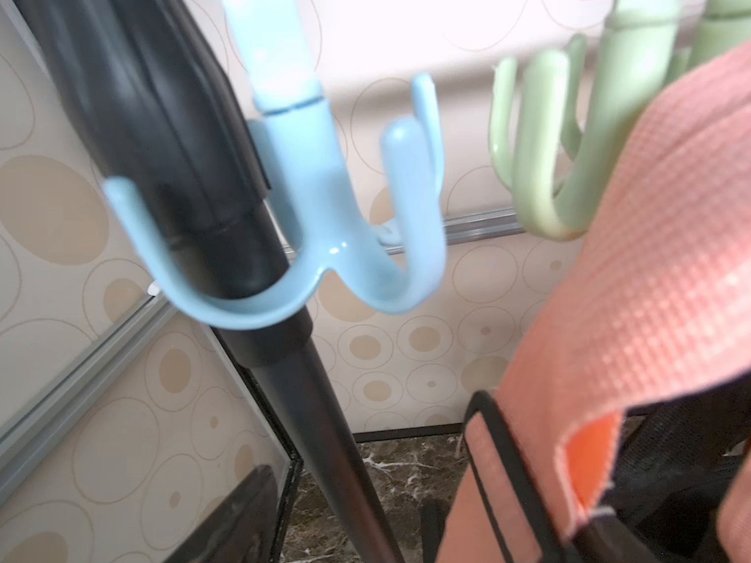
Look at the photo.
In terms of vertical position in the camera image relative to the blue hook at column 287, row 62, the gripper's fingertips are further down.
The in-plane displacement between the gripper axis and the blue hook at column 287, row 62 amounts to 2.4 centimetres to the left and 9.7 centimetres up.
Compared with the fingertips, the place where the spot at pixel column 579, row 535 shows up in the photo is lower.
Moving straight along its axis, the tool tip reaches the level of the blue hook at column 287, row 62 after 1.8 centimetres.
